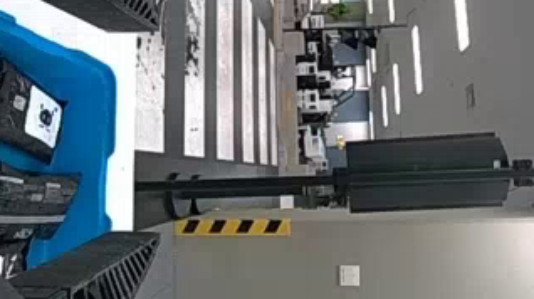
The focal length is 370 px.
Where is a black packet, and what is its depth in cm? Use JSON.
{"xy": [24, 110], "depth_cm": 39.1}
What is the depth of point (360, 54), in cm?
700.2
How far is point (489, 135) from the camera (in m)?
1.694
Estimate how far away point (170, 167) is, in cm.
248.7
